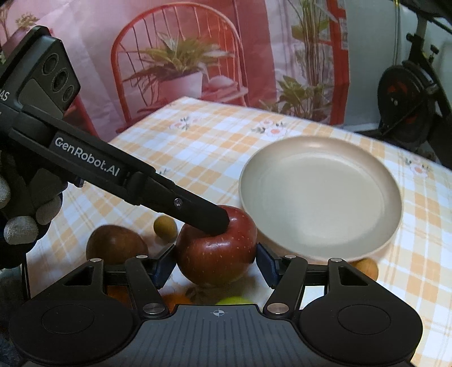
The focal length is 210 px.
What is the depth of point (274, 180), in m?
0.259
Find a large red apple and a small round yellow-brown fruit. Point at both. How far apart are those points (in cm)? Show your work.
Large red apple: pixel (209, 260), depth: about 11.8 cm
Small round yellow-brown fruit: pixel (165, 227), depth: about 22.2 cm
Gap across the image: about 5.1 cm
Depth gap = 22.2 - 11.8 = 10.4 cm
Straight-line distance = sqrt(gap across the image^2 + depth gap^2) = sqrt(5.1^2 + 10.4^2) = 11.6 cm
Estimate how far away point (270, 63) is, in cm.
61.3
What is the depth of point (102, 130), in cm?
60.6
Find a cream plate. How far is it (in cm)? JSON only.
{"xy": [322, 198], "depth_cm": 22.5}
